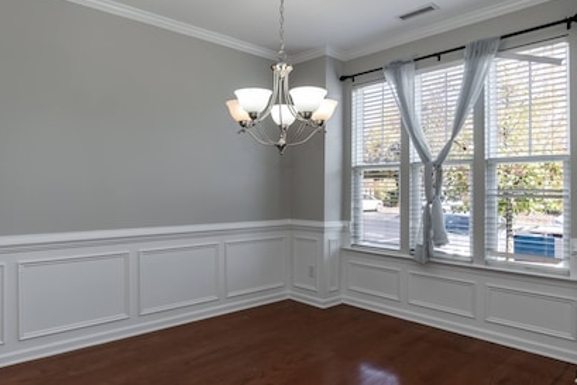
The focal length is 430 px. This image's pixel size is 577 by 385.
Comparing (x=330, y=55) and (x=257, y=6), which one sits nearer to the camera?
(x=257, y=6)

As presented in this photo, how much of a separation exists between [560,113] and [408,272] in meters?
1.90

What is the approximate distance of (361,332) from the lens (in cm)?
391

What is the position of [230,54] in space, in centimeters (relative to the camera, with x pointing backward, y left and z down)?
(-448, 61, -145)

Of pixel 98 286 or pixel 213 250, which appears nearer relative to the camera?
pixel 98 286

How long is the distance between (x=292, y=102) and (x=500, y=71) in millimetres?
2186

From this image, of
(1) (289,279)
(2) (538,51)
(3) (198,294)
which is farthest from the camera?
(1) (289,279)

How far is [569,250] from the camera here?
3.33m

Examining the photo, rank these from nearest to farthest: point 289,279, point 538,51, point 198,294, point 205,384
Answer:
point 205,384, point 538,51, point 198,294, point 289,279

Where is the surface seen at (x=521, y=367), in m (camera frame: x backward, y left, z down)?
(-3.19, -1.69, 1.27)

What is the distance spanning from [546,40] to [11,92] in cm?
408

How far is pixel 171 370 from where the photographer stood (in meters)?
3.08

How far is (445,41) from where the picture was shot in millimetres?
4020

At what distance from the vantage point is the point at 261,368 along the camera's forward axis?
3.11 m

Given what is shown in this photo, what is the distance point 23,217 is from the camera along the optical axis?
3156 mm

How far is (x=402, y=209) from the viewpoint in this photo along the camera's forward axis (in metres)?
4.40

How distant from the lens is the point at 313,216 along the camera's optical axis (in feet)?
15.7

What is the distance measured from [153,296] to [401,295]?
2.41m

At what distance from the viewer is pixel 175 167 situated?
4.06 meters

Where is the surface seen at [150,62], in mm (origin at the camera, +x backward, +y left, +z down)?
(-3856, 1256, -1175)

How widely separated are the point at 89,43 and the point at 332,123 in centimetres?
251

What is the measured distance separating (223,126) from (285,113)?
6.64ft

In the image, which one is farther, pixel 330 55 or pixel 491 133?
pixel 330 55
